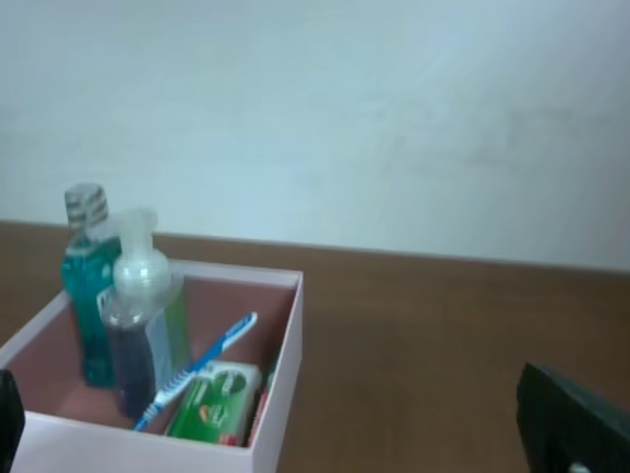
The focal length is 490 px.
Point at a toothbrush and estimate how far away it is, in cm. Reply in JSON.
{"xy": [182, 378], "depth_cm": 40.7}
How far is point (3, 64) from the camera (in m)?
0.69
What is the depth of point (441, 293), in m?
0.56
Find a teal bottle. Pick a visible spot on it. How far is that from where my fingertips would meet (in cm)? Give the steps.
Where the fingertips would meet: at (255, 396), depth ~ 9.5 cm
Teal bottle: at (91, 254), depth ~ 38.6 cm
Forward = object depth - fingertip depth = 38.6 - 9.5 = 29.1 cm
Right of the fingertips ~ -13.0 cm
Down from the fingertips ~ -0.4 cm
Straight-line distance = sqrt(forward**2 + right**2 + down**2) = sqrt(29.1**2 + (-13.0)**2 + (-0.4)**2) = 31.9 cm
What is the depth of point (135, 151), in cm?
70.2
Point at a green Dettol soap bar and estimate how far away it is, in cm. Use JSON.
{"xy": [212, 416], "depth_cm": 36.8}
